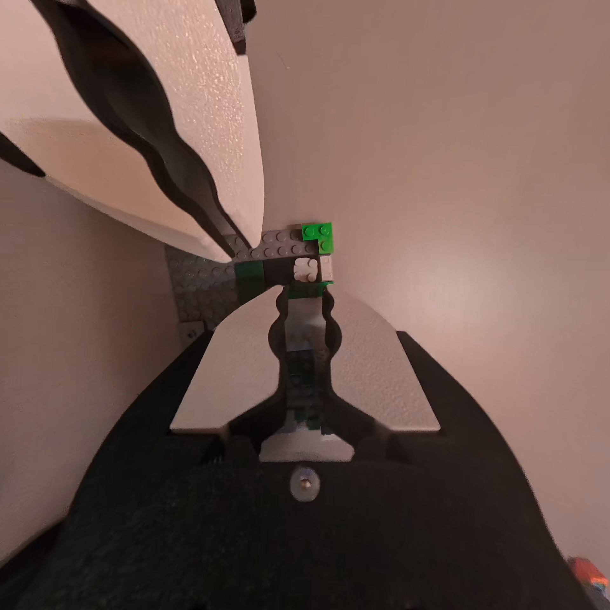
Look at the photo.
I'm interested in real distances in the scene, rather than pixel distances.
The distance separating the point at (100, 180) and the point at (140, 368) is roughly 13.2 cm.
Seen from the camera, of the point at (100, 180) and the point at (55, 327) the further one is the point at (55, 327).
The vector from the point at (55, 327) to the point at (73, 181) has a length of 13.9 cm.
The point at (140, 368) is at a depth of 16.7 cm.
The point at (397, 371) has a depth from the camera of 7.9 cm.
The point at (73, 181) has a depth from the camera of 7.1 cm.
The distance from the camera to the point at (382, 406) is 6.8 cm.
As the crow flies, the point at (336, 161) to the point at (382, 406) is 13.3 cm.
